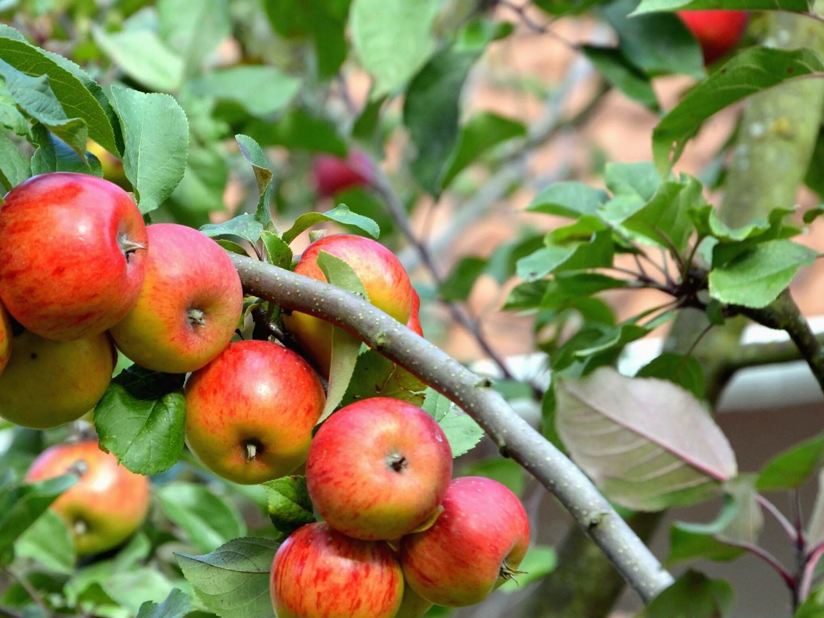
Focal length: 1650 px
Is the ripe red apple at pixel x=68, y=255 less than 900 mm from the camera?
yep
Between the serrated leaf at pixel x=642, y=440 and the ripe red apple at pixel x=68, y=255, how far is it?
246 mm
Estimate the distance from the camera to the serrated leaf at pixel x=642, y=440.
678 mm
